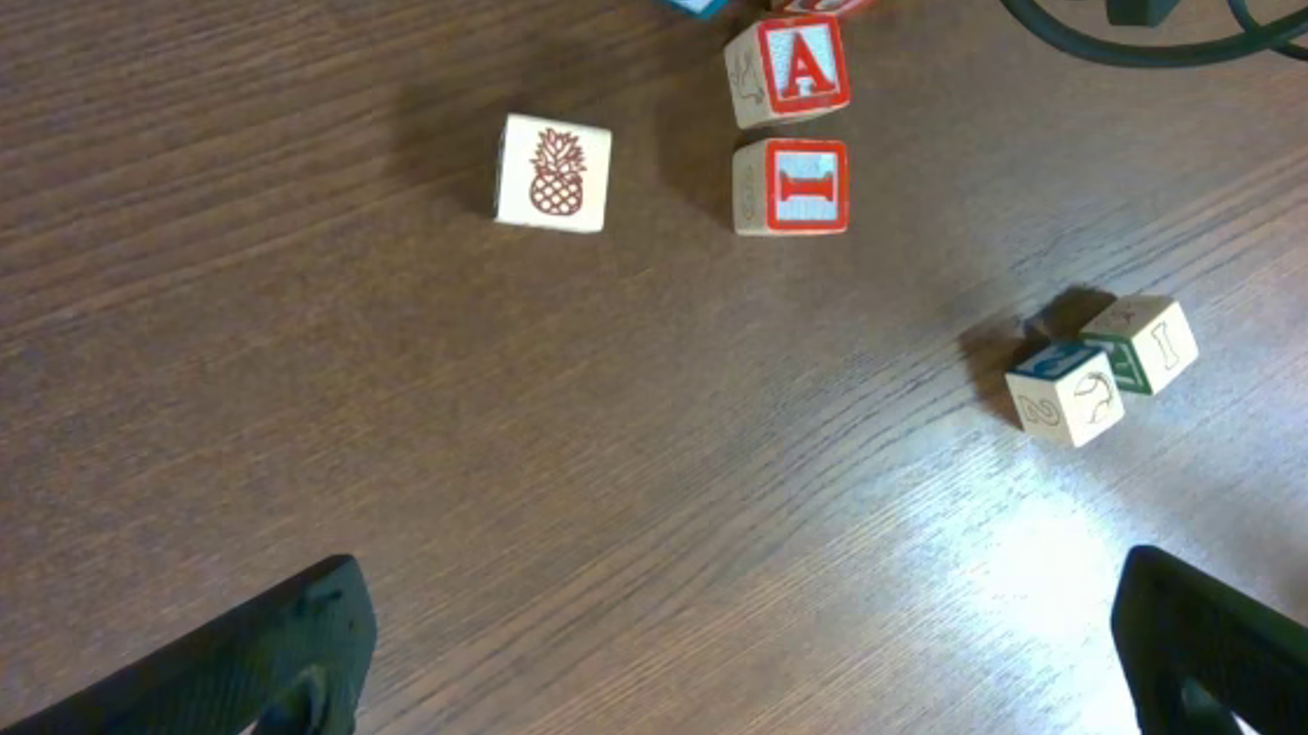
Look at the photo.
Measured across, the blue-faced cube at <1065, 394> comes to 40 mm.
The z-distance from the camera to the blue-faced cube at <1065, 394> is 295 mm.
